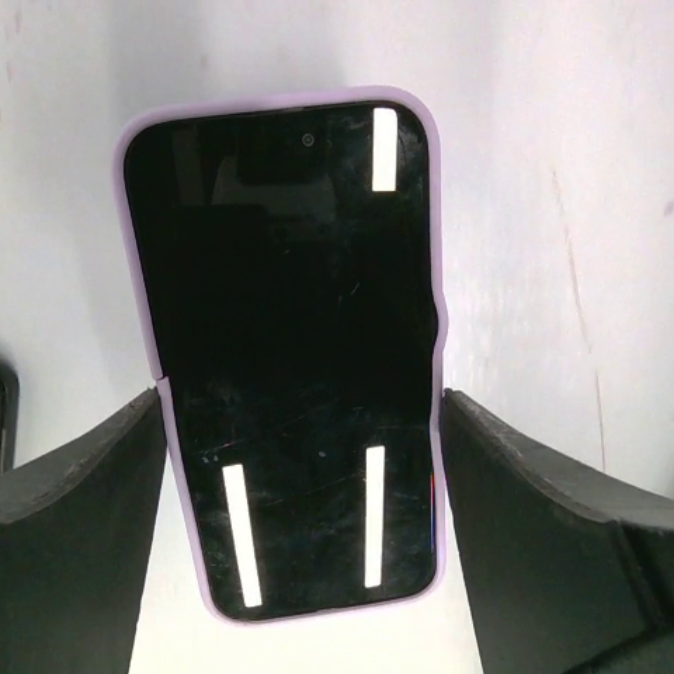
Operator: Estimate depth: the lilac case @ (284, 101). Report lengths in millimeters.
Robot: 120
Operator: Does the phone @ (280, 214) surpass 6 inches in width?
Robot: No.
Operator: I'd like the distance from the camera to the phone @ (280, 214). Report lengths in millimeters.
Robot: 126
